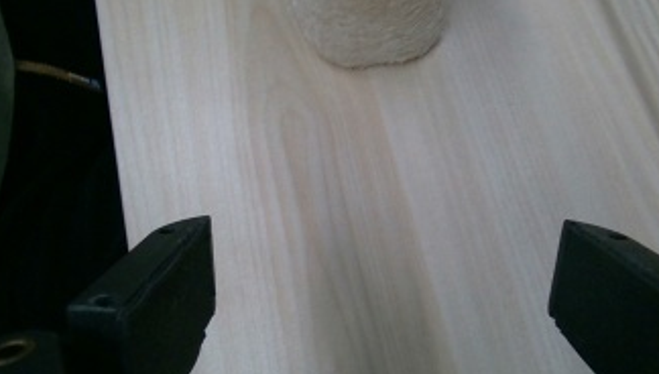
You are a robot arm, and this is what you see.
Any idea how far pixel [540, 354] is from pixel [188, 19]?
Options: 33 cm | 19 cm
19 cm
Which one is more in the foreground, pixel [513, 51] or pixel [540, 354]?
Options: pixel [540, 354] | pixel [513, 51]
pixel [540, 354]
In three-dimensional space, how far apart are pixel [108, 86] and pixel [483, 116]?
Options: 2 cm | 15 cm | 4 cm | 8 cm
15 cm
Which has the lower depth value, pixel [188, 19] or pixel [487, 271]?
Options: pixel [487, 271] | pixel [188, 19]
pixel [487, 271]
